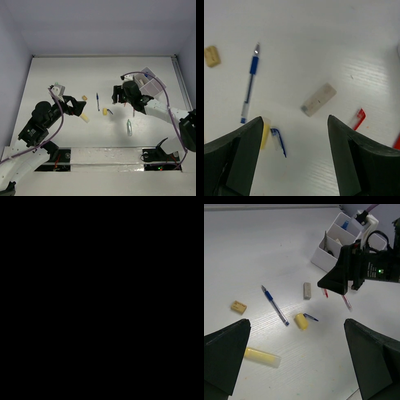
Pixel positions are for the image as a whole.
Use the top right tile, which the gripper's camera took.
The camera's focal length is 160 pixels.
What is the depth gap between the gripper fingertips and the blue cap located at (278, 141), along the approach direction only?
~0.033 m
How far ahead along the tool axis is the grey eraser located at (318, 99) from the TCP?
~0.070 m
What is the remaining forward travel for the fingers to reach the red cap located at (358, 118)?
~0.046 m
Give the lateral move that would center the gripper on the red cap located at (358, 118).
0.089 m right
